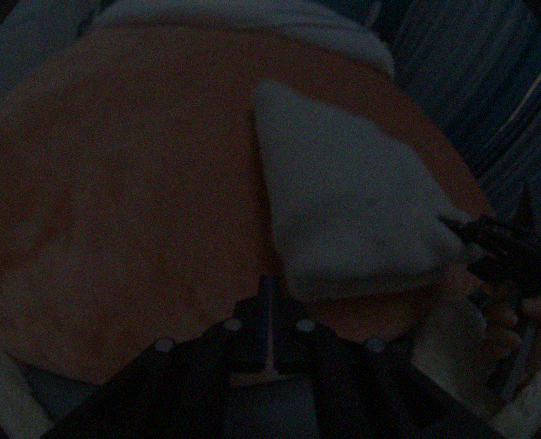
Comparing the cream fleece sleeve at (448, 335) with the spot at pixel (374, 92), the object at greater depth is the spot at pixel (374, 92).
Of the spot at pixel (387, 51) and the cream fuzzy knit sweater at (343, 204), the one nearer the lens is the cream fuzzy knit sweater at (343, 204).
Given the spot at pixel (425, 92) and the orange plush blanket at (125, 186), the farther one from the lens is the spot at pixel (425, 92).
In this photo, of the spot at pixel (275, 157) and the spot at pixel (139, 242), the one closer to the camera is the spot at pixel (139, 242).
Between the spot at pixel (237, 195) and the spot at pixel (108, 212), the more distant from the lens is the spot at pixel (237, 195).
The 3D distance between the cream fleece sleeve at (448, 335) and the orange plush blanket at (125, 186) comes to 383 mm.
